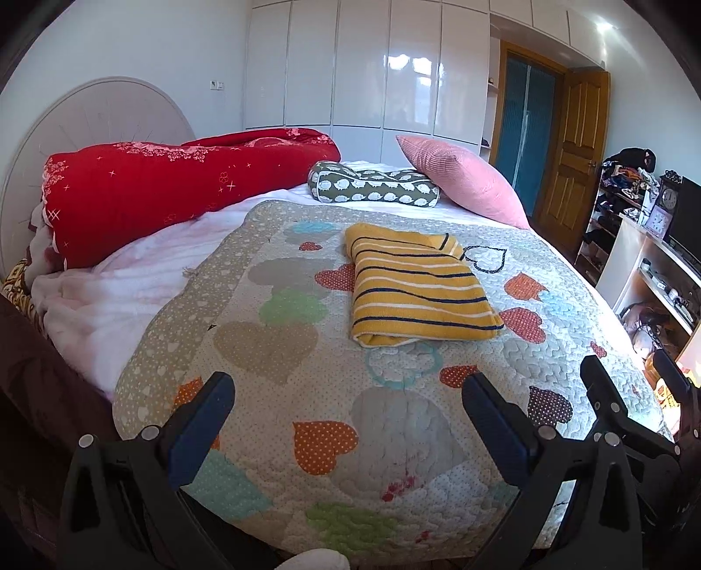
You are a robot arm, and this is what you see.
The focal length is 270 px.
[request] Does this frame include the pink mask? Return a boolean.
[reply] false
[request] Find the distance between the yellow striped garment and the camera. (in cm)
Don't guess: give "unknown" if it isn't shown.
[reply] approx. 34.5 cm
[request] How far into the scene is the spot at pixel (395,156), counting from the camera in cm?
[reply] approx. 205.2 cm
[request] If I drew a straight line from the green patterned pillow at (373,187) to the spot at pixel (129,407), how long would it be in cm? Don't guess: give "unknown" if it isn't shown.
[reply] approx. 78.2 cm
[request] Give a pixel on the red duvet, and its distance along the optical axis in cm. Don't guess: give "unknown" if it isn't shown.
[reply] (175,193), 55.6 cm
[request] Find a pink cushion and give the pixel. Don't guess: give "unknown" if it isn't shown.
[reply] (465,180)
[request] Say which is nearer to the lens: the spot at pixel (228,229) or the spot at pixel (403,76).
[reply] the spot at pixel (228,229)
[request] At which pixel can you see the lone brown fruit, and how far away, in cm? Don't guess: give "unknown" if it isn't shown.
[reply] unknown
